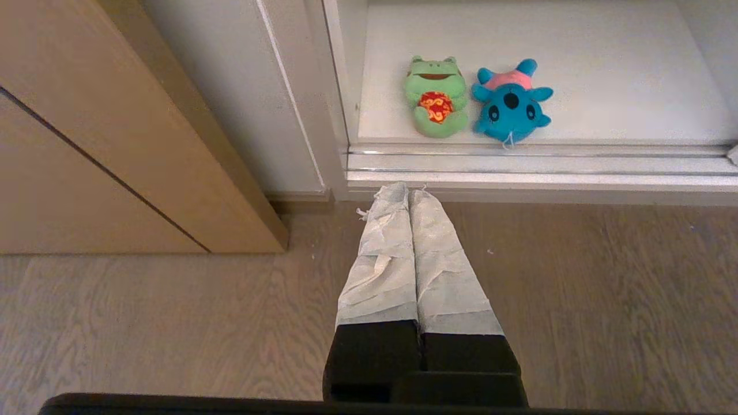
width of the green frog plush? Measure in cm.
I'd say 12.8 cm.
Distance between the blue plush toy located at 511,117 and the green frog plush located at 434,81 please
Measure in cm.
About 16.8 cm apart.
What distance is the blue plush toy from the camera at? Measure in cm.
70.7 cm.
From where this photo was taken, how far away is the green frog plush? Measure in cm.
Roughly 75.3 cm.
